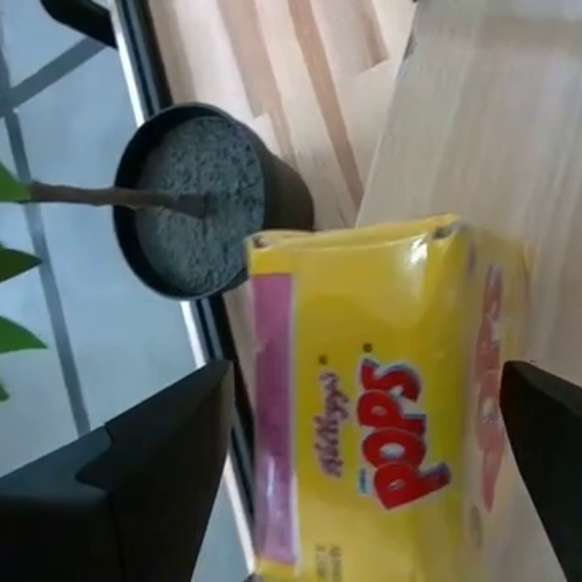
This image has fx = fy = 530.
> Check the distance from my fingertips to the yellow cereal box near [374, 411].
24 mm
